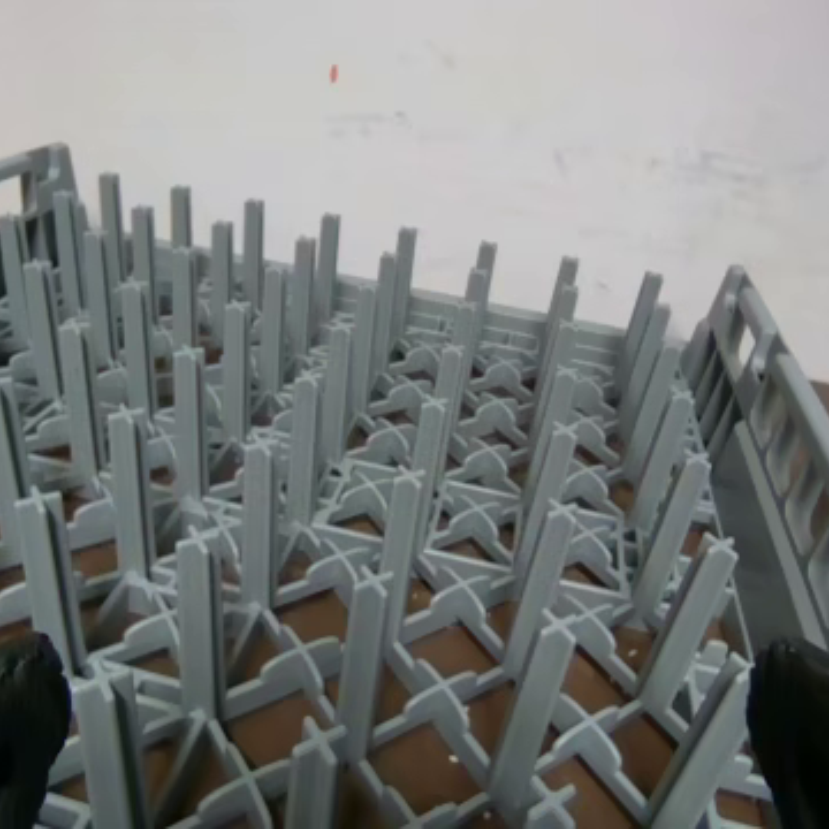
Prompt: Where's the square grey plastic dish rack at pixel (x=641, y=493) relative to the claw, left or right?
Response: right

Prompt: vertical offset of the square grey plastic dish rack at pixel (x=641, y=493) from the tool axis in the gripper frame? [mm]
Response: down by 131 mm

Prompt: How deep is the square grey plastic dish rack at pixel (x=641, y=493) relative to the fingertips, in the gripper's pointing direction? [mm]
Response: approx. 254 mm

